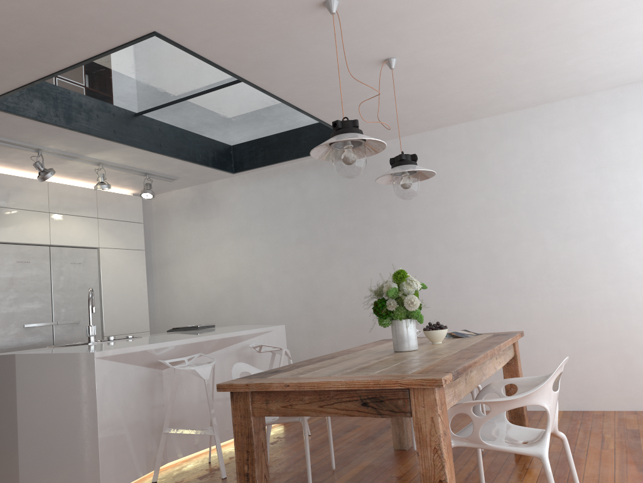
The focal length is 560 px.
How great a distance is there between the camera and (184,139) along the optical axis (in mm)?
5310

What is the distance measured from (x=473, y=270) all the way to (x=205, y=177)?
3.00 meters

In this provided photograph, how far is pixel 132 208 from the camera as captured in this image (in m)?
6.25

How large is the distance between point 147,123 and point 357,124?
9.37ft

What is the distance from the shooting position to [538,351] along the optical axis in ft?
15.0

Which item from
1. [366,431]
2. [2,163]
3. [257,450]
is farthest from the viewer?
[2,163]

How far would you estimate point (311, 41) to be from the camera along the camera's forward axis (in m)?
3.17

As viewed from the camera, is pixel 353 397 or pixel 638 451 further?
pixel 638 451

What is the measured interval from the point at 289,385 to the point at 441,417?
59 cm

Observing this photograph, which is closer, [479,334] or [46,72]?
[46,72]

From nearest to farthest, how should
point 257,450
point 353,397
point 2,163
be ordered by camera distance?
point 353,397 < point 257,450 < point 2,163

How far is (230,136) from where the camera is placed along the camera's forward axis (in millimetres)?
5693

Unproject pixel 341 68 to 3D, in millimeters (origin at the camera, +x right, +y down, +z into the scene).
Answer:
(127, -1109, 3570)

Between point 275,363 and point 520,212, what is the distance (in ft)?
8.12

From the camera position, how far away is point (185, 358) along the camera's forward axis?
12.8 feet

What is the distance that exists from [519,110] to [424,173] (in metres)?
1.78

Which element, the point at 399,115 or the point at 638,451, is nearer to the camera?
the point at 638,451

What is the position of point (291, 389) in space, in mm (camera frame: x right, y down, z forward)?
(-116, 574, 2160)

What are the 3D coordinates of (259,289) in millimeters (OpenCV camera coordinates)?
(-653, 507, 5880)

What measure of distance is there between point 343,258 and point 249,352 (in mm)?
1365

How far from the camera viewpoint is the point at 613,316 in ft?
14.2

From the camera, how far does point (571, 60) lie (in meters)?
3.79

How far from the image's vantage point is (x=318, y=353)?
5510 millimetres
